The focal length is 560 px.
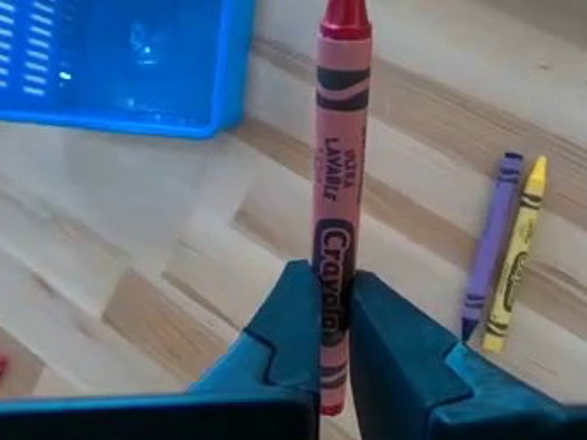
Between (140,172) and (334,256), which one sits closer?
(334,256)

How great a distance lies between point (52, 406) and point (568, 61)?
10.77 inches

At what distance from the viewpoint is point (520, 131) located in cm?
26.1

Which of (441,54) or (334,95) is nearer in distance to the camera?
(334,95)

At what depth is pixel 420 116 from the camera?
10.81 inches

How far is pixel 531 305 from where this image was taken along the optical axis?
0.864 ft

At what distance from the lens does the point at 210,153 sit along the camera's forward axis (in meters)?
0.308

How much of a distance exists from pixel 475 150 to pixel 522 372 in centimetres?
10.7

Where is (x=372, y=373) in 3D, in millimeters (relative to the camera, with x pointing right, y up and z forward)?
(11, -22, 81)

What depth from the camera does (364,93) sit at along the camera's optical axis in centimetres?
8.5

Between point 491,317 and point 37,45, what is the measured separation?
287 mm

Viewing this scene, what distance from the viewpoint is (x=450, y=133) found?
0.271m

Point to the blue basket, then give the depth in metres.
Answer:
(105, 14), 0.323 metres

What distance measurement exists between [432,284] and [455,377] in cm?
21.5

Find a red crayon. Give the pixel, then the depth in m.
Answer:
[333,196], 0.092 m

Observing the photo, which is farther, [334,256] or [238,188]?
[238,188]

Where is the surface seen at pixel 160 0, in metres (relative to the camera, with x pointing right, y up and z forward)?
(-0.075, 0.125, 0.312)

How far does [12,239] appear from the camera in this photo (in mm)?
350

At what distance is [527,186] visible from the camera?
256 mm
